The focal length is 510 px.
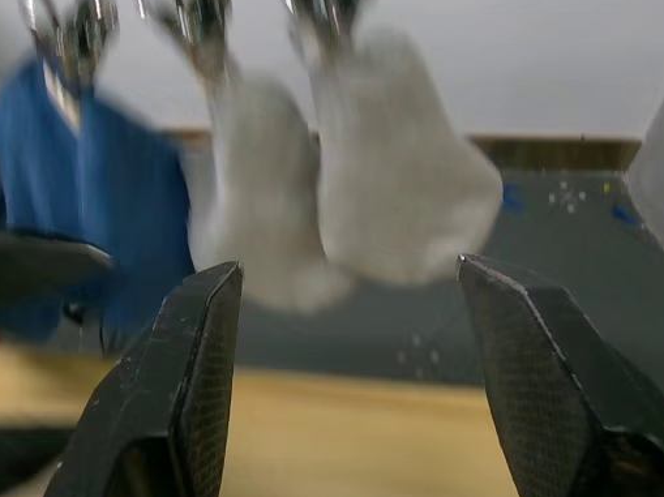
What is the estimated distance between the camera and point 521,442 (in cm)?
7.8

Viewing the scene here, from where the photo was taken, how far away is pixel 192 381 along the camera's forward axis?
6.5cm

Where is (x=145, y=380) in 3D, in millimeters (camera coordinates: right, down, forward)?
(-24, 17, 64)

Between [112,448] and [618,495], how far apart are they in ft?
0.192

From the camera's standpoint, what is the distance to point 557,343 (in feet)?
0.224

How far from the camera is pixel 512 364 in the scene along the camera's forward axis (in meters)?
0.080

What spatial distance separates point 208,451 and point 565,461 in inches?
1.82

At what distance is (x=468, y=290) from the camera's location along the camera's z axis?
4.02 inches

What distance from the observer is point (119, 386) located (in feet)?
0.210

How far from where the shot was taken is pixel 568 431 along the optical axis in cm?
6.6

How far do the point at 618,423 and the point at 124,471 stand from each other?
56 mm

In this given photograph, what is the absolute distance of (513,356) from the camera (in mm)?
79

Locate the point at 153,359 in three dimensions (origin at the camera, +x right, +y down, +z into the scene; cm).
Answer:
(-2.4, 1.5, 6.7)

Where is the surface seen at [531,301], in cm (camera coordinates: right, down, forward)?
(2.9, 0.8, 7.5)

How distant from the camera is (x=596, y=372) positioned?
0.067 m
